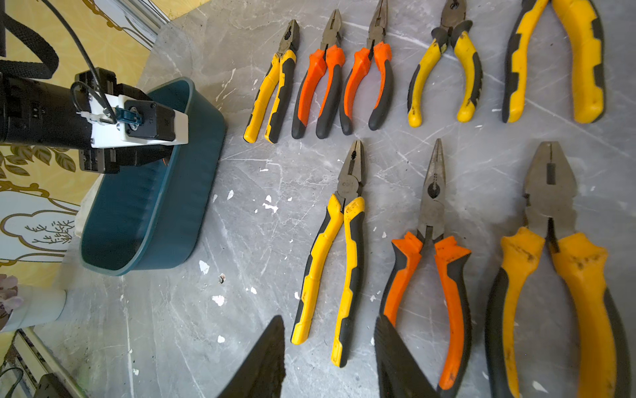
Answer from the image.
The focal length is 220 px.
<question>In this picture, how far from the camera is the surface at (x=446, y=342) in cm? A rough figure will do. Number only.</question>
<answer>16</answer>
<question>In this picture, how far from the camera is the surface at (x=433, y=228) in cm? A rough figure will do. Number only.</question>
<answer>17</answer>
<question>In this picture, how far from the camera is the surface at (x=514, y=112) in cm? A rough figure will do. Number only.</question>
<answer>17</answer>
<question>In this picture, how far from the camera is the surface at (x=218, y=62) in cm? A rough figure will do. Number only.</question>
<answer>41</answer>
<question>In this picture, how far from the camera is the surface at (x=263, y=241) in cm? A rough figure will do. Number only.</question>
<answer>25</answer>
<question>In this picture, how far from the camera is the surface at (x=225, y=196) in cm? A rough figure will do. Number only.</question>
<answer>30</answer>
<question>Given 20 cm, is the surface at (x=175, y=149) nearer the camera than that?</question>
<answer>No</answer>
